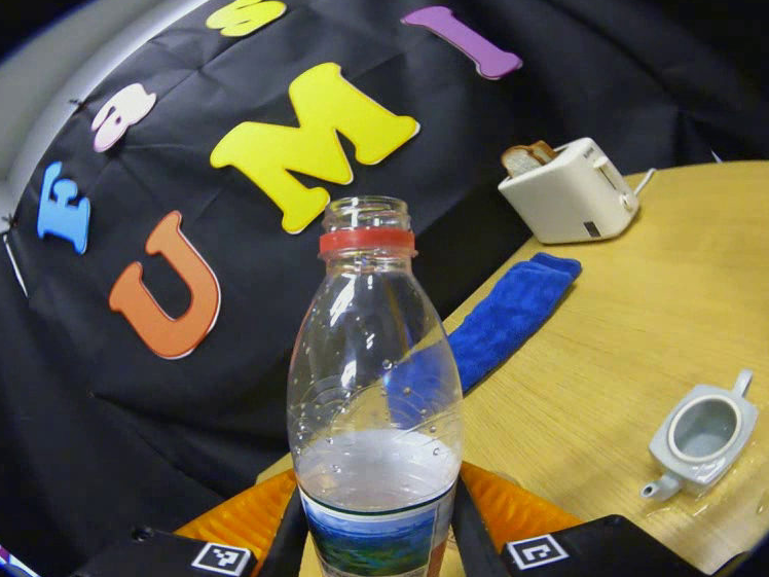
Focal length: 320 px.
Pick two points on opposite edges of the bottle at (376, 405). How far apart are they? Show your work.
Real size ≈ 5.4 cm
Edge pixels: (288, 405), (462, 405)
Apparent size = 462 - 288 = 174 px
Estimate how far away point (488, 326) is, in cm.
45.9
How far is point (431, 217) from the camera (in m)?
0.541
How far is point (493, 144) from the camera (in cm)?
49.9
